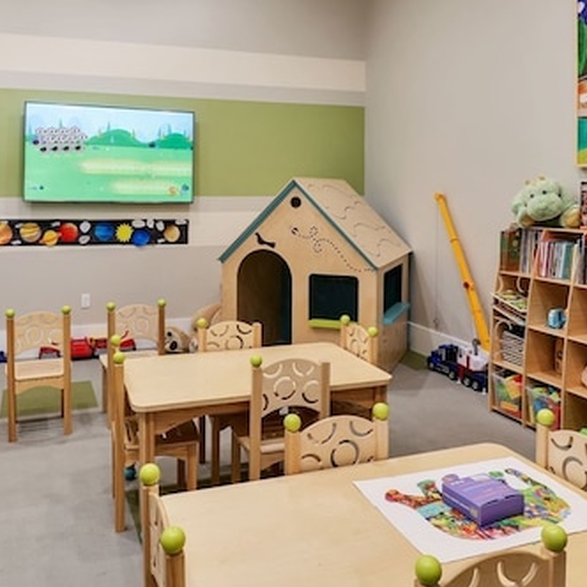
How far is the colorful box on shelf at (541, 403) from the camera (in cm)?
391.6
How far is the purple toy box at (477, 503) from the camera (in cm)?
162.6
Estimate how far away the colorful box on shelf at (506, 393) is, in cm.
420.7
